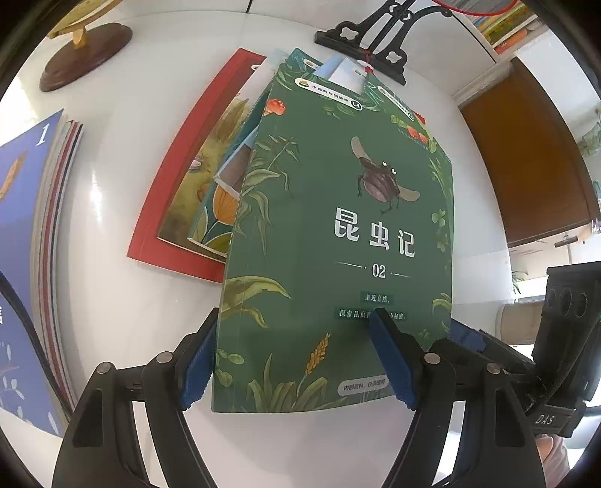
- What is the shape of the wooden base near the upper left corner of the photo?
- The wooden base is round.
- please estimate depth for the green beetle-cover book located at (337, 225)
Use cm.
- approx. 12.1 cm
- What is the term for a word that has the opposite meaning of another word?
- An antonym
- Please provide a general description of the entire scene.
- Several illustrated books lie on a glossy white surface, with a pair of dark gripper jaws reaching in from the bottom of the view. A black ornamental stand and a round wooden base are placed toward the back. More books are visible at the left edge and in the upper right corner.
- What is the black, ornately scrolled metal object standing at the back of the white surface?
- A decorative stand
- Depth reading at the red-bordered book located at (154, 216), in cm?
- approx. 11.6 cm
